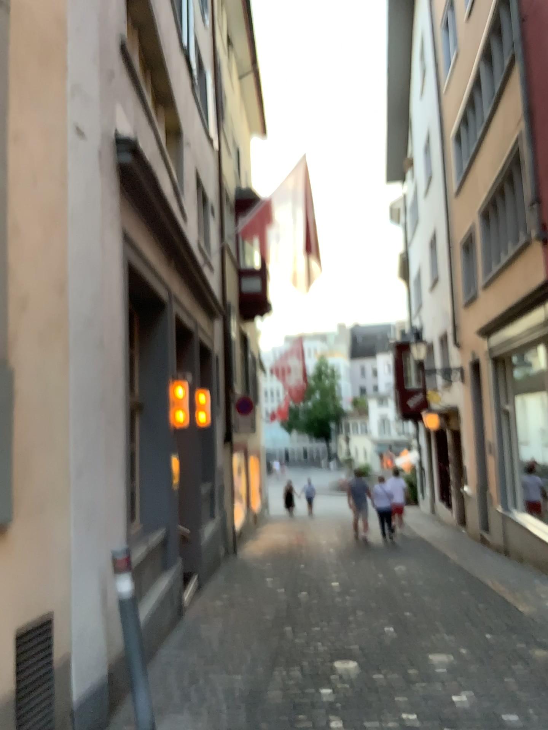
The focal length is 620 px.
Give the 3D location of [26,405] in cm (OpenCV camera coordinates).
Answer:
(-117, 23, 291)

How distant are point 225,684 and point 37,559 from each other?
184 centimetres

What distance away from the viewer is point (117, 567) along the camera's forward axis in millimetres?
3568

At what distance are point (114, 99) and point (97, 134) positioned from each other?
2.01 ft

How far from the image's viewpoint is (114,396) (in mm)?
4250

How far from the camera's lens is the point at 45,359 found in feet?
10.2

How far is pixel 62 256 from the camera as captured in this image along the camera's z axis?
3340 millimetres

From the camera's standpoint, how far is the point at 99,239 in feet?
13.1

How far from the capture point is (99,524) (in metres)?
3.75

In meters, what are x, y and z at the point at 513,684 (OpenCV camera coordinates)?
(1.49, 2.03, 3.82)

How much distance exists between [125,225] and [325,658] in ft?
11.6

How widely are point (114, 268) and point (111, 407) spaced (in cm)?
99

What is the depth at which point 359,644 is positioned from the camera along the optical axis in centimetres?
456

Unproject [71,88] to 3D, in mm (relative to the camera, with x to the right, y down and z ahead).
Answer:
(-1155, -1542, 3531)

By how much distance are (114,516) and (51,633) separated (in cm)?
108

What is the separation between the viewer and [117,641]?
11.8ft

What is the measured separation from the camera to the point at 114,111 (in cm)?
438
